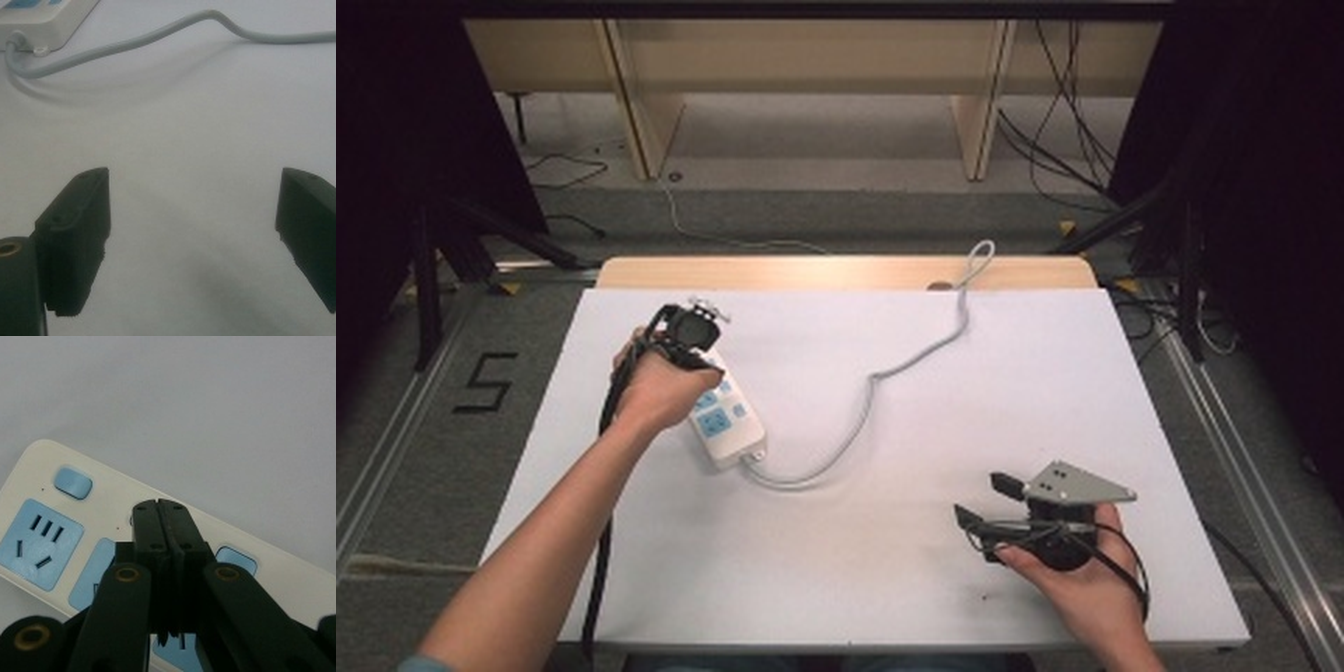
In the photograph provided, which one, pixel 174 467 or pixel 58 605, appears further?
pixel 174 467

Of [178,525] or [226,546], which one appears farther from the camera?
[226,546]

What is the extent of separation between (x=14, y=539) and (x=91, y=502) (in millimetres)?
41

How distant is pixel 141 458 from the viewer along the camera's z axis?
0.592 ft

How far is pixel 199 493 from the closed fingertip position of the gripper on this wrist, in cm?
6.9

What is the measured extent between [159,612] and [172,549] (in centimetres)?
1.7

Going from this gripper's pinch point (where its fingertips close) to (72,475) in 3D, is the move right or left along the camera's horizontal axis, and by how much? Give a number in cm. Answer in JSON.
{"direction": "left", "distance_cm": 4.3}

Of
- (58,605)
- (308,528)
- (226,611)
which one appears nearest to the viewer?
(226,611)

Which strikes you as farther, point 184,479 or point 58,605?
point 184,479

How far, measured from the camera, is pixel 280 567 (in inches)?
5.52

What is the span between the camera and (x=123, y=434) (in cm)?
18.3

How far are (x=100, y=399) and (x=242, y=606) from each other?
6.42 inches

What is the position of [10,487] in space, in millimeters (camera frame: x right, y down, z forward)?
(-79, -8, 143)

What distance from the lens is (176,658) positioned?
0.127m

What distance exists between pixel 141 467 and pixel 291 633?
137 mm

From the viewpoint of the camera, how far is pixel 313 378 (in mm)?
196

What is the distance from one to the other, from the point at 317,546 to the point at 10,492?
0.165m

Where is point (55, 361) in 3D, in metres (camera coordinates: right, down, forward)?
(-0.075, -0.094, 0.194)

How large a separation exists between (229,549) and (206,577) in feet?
0.226

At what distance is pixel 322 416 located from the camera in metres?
0.191

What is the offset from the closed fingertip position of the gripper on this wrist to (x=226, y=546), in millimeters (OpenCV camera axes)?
(29, 12, 26)

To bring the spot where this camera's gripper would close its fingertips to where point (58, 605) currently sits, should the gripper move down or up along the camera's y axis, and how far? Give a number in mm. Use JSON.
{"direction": "down", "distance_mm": 38}

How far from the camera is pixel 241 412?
0.621 feet

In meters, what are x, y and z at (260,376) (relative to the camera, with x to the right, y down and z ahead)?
(0.057, -0.079, 0.195)

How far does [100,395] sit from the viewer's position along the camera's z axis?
189 mm

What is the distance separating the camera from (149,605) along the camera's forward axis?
61 millimetres

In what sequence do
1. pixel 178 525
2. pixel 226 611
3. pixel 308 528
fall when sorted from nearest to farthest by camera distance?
pixel 226 611 < pixel 178 525 < pixel 308 528
